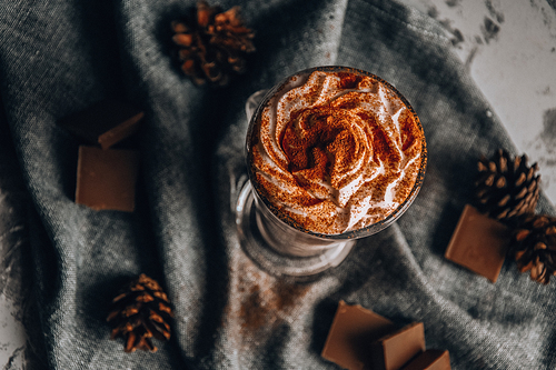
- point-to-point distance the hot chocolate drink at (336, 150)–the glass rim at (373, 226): 3.7 centimetres
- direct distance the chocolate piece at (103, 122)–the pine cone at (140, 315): 10.0 centimetres
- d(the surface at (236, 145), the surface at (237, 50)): 4.9 centimetres
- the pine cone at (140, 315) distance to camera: 26.6 centimetres
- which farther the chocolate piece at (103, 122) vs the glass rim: The chocolate piece
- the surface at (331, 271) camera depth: 28.7 centimetres
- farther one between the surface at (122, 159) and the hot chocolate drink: The surface at (122, 159)
